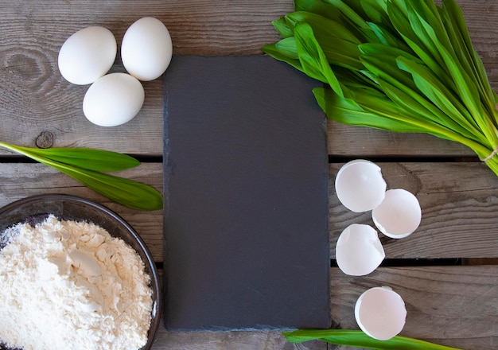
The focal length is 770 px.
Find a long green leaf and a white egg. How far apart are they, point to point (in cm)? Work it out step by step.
Long green leaf: pixel (114, 187), depth ~ 69.2 cm
White egg: pixel (146, 48), depth ~ 66.9 cm
Offset across the image ~ 12.4 cm
Depth offset = 69.2 - 66.9 = 2.3 cm
Straight-line distance = sqrt(offset across the image**2 + depth offset**2) = sqrt(12.4**2 + 2.3**2) = 12.6 cm
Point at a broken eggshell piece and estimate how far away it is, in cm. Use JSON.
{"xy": [380, 313], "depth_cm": 69.2}
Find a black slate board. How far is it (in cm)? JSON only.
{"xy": [245, 196], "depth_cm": 70.2}
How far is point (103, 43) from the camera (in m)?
0.675
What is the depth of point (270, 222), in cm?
70.2
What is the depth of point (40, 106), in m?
0.706
